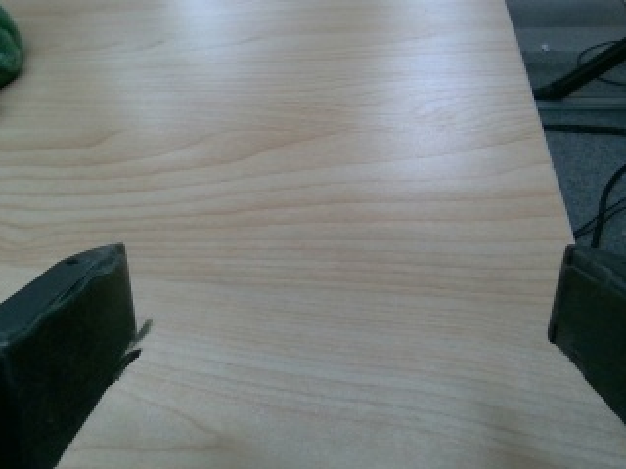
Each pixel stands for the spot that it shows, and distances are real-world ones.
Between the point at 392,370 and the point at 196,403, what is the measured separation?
0.056m

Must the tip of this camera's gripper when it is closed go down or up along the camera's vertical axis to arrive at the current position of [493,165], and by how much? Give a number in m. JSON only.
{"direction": "up", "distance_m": 0.034}

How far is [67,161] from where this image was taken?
0.662 feet

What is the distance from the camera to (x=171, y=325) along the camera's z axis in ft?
0.451

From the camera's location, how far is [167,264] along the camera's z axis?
15.4 cm

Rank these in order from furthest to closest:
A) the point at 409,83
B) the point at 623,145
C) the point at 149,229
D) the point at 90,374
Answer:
the point at 623,145 → the point at 409,83 → the point at 149,229 → the point at 90,374

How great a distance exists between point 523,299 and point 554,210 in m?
0.042

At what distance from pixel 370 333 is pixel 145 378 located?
0.069m

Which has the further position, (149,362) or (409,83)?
(409,83)

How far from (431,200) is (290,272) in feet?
0.199

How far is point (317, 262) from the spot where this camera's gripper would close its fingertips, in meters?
0.036

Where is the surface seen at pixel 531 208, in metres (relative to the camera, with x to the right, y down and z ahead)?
(0.079, -0.010, 0.155)

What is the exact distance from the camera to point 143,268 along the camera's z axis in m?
0.154

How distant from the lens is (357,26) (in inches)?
10.30

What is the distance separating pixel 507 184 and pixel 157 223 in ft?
0.451

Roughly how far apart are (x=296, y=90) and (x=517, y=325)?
0.509ft

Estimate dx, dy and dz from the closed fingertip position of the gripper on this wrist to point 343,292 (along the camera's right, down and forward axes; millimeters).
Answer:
(3, 12, 27)

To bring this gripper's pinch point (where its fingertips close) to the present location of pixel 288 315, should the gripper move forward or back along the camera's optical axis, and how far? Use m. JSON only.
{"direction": "forward", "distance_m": 0.023}

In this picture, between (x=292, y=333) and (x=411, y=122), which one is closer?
(x=292, y=333)

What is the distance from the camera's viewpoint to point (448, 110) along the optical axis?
0.198 m

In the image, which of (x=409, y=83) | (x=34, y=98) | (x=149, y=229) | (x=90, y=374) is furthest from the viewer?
(x=34, y=98)

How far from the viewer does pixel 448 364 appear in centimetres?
12.1

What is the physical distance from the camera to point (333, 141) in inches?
7.52

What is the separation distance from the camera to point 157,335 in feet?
0.445

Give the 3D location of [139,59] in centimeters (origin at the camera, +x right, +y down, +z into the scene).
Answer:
(-10.8, -10.9, 26.2)

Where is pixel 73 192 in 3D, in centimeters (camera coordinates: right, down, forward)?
(-10.7, -1.9, 18.6)
